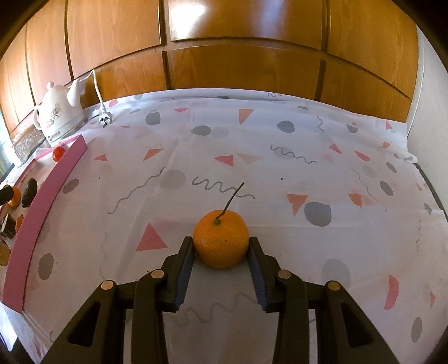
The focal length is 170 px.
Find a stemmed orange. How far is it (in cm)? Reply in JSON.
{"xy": [220, 241], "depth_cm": 10.2}
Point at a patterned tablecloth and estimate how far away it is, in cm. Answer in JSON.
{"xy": [280, 174], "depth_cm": 18.4}
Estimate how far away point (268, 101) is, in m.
0.34
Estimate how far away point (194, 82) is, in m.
0.36
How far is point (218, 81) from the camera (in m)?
0.35
